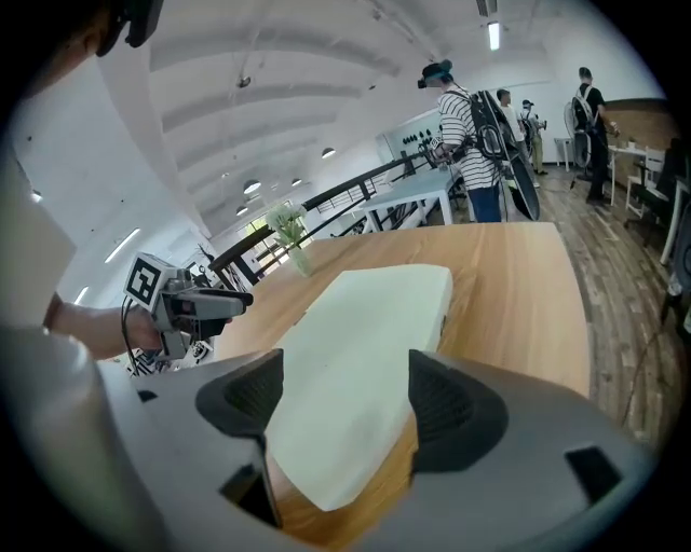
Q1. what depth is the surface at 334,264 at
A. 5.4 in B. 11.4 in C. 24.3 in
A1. C. 24.3 in

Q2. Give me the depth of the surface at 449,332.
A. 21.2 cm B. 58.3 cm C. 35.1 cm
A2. A. 21.2 cm

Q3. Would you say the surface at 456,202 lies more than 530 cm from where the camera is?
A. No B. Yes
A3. A. No

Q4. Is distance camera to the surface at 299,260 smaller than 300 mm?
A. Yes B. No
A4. B. No

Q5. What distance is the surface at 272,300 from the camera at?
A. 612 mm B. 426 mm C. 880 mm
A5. A. 612 mm

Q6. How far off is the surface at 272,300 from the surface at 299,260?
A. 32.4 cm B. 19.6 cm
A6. B. 19.6 cm

